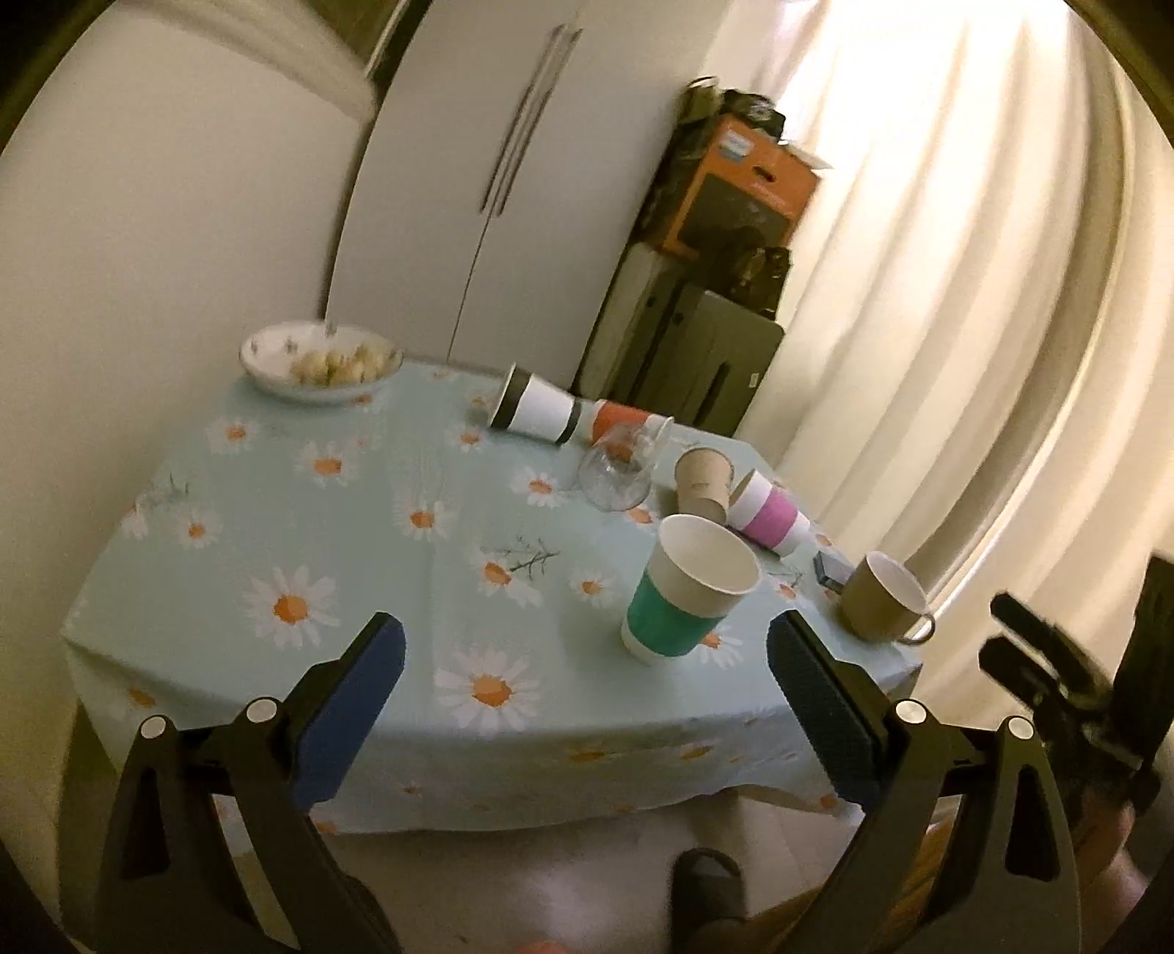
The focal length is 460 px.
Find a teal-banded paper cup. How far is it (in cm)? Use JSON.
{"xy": [666, 617], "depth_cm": 27.6}
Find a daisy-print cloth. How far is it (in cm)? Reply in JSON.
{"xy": [283, 521], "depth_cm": 27.9}
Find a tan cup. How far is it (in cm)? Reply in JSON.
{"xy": [882, 601], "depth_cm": 38.3}
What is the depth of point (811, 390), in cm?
123.6
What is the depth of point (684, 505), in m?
0.46
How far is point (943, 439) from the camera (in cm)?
78.7
